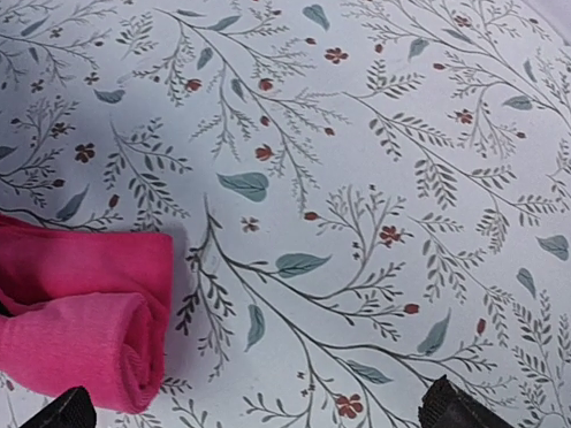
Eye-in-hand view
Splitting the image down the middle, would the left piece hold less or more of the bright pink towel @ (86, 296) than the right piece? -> more
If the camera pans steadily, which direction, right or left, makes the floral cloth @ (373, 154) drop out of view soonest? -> left
